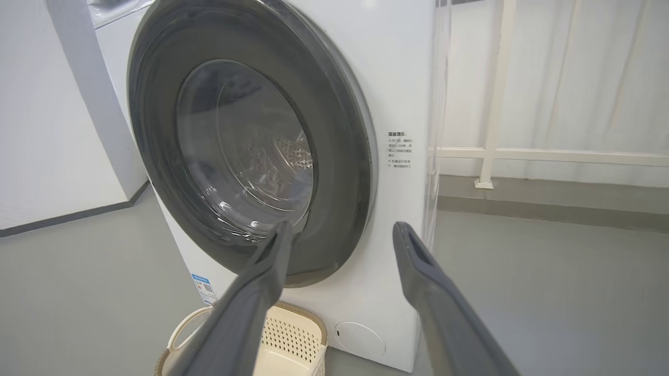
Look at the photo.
The point at (301, 55) lies at roughly 28 centimetres from the camera.
The distance from the camera to the white railing located at (522, 154) is 96 centimetres.
Depth comparison of the point at (243, 32) and the point at (60, 250): the farther is the point at (60, 250).
The picture puts the door located at (339, 156) at a depth of 30 centimetres.
The point at (260, 73) sits 34 centimetres from the camera.
The offset in depth of the point at (133, 334) relative to the point at (387, 275) is 25 centimetres.
